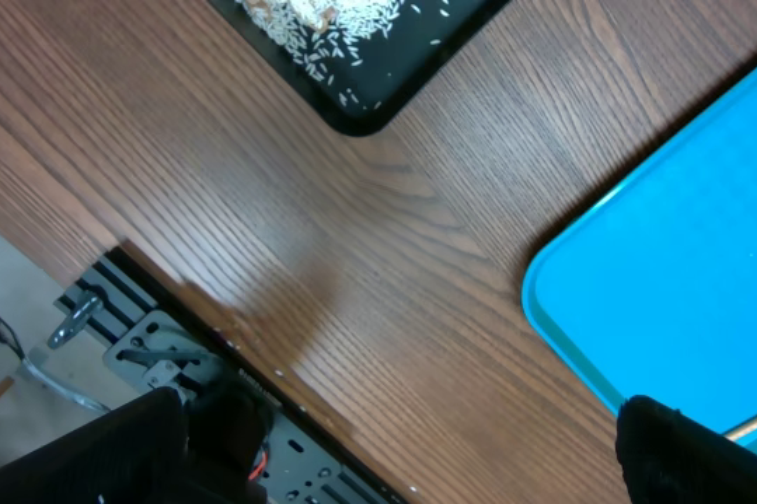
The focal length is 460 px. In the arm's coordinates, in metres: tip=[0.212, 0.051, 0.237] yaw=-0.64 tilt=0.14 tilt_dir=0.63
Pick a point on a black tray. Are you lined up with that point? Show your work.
Black tray: pixel (400, 56)
Spot straight below the gripper: (389, 191)
Error right in the image ~ 0.007 m
Error up in the image ~ 0.093 m
Image right, in the arm's axes = (cos(yaw), sin(yaw)) = (cos(-0.64), sin(-0.64)) = (0.802, -0.597)
Image up, in the arm's axes = (-sin(yaw), cos(yaw)) = (0.597, 0.802)
Move = error right * image right + error up * image up = 0.007 * (0.802, -0.597) + 0.093 * (0.597, 0.802) = (0.061, 0.070) m
Goal = tip + move = (0.212, 0.051) + (0.061, 0.070) = (0.273, 0.121) m
Length of the move = sqrt(0.061**2 + 0.070**2) = 0.093 m
Lined up (within 0.02 m)? 0.093 >= 0.02, so no
